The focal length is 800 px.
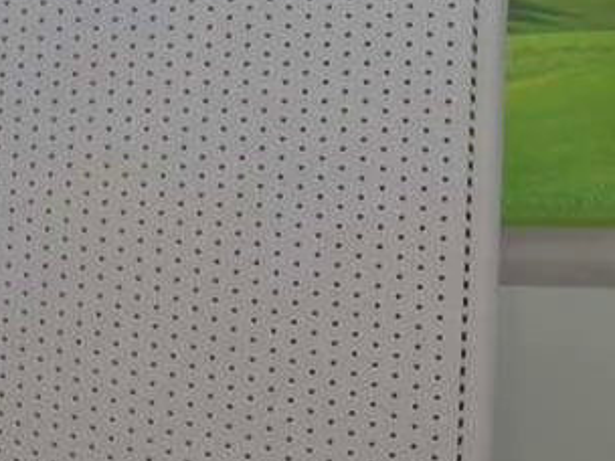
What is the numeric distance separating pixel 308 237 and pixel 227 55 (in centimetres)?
17.2

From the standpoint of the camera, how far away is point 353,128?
675mm

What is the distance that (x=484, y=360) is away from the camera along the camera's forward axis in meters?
0.638

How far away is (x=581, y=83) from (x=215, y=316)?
2.426 feet

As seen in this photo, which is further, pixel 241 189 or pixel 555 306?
pixel 555 306

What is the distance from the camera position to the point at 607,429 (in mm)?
1081

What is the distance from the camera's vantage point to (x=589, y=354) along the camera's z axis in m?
1.102

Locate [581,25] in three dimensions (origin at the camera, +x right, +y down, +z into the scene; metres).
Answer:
(0.399, -0.297, 1.176)

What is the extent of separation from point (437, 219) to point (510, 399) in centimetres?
56.1

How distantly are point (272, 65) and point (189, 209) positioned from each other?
140mm

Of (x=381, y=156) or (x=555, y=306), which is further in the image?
(x=555, y=306)

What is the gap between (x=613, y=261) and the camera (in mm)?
1115

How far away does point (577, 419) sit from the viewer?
3.581ft

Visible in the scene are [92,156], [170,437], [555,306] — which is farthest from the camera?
[555,306]

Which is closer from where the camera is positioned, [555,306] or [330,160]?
[330,160]

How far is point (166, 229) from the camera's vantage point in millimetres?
694

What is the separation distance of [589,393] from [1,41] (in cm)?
85.2

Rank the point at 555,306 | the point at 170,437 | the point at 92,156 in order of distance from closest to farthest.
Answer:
the point at 170,437 → the point at 92,156 → the point at 555,306

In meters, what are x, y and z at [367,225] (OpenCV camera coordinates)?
(0.049, -0.003, 0.660)

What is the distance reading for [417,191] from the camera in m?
0.656

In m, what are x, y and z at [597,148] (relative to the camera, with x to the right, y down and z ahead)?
(0.418, -0.117, 1.145)

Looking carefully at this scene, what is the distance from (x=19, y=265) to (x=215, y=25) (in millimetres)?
269

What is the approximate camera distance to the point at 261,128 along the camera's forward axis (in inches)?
27.18
